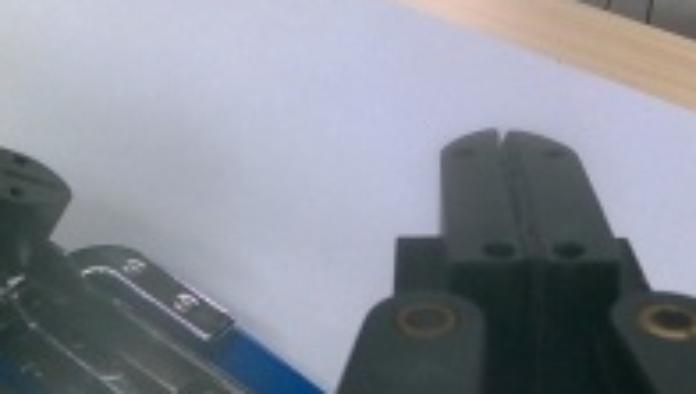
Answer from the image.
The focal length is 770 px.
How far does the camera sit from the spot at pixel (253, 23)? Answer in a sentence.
The spot at pixel (253, 23) lies at roughly 31.9 centimeters from the camera.

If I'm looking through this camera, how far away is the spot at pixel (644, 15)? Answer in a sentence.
The range from the camera to the spot at pixel (644, 15) is 133.7 centimeters.

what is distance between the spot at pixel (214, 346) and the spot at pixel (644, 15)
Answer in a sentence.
As the crow flies, the spot at pixel (214, 346) to the spot at pixel (644, 15) is 133.9 centimeters.

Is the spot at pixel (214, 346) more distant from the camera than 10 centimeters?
yes

